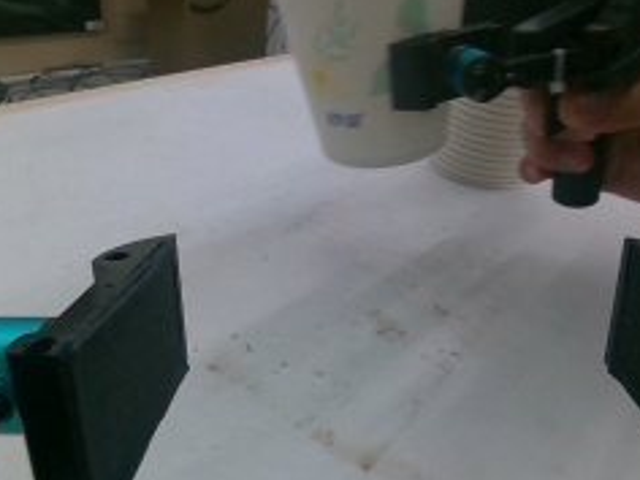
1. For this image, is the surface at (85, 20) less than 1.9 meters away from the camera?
no
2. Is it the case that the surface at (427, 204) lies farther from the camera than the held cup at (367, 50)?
yes
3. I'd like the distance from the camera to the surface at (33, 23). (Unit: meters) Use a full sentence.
From the lens, the surface at (33, 23) is about 2.461 meters away.
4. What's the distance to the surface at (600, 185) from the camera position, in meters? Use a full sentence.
From where the picture was taken, the surface at (600, 185) is about 0.283 meters away.
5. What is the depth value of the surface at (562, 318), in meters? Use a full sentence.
The surface at (562, 318) lies at roughly 0.276 meters from the camera.
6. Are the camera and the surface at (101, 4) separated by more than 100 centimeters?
yes
